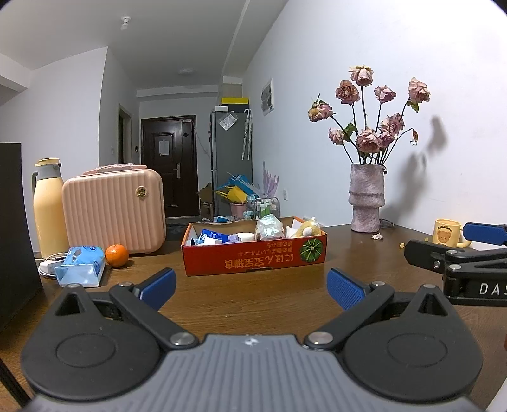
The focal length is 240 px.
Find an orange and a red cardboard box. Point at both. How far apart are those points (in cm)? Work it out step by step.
Orange: pixel (117, 255), depth ~ 51.7 cm
Red cardboard box: pixel (227, 258), depth ~ 50.0 cm
Offset across the image ~ 28.5 cm
Depth offset = 51.7 - 50.0 = 1.7 cm
Distance = sqrt(offset across the image**2 + depth offset**2) = sqrt(28.5**2 + 1.7**2) = 28.6 cm
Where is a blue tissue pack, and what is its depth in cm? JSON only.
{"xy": [83, 265], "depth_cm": 39.7}
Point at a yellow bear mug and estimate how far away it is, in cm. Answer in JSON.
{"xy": [446, 232], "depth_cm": 52.7}
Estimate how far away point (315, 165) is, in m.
1.58
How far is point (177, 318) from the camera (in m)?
0.34
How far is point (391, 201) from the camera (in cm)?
89.9
